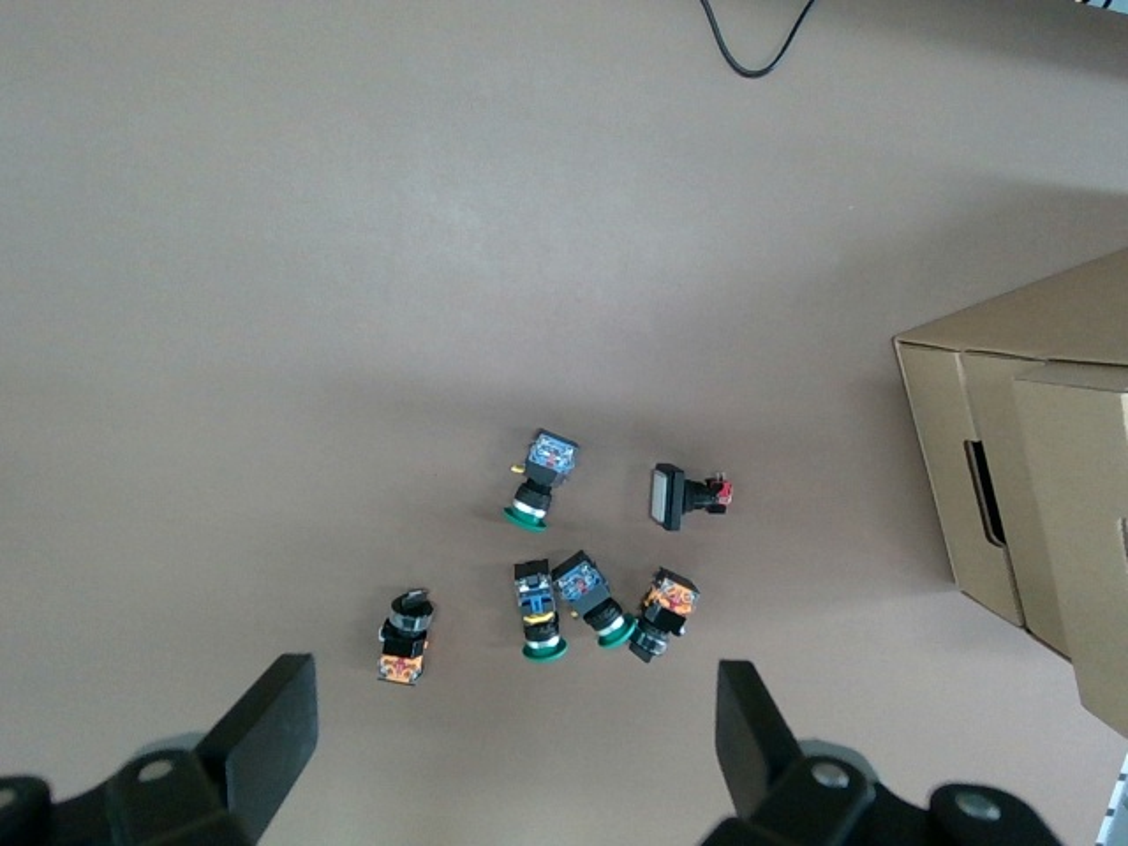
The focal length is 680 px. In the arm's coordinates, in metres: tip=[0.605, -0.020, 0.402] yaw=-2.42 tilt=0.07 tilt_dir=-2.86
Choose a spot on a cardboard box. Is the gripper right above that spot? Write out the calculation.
Cardboard box: pixel (1031, 478)
Where the gripper would land: (518, 427)
Error right in the image ≈ 0.321 m
Error up in the image ≈ -0.016 m
Image right, in the arm's axes = (cos(yaw), sin(yaw)) = (cos(-2.42), sin(-2.42)) = (-0.751, -0.661)
Image up, in the arm's axes = (-sin(yaw), cos(yaw)) = (0.661, -0.751)
Move = error right × image right + error up × image up = 0.321 × (-0.751, -0.661) + (-0.016) × (0.661, -0.751) = (-0.252, -0.200) m
Target = tip + move = (0.605, -0.020) + (-0.252, -0.200) = (0.353, -0.220) m
Distance to move = √((-0.252)² + (-0.200)²) = 0.322 m
Lined up (within 0.02 m)? 0.322 ≥ 0.02, so no
